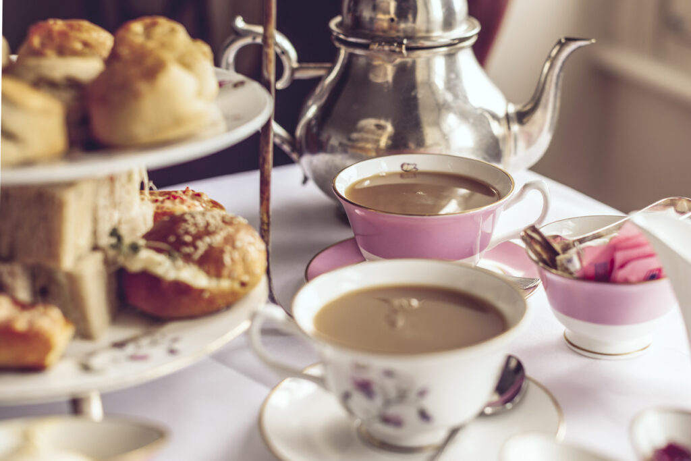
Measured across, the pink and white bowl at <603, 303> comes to 8 centimetres.
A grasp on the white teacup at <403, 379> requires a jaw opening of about 11 centimetres.
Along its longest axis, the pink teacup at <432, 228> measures 11 centimetres.
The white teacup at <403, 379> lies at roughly 47 centimetres from the camera.
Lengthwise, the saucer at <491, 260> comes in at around 14 centimetres.
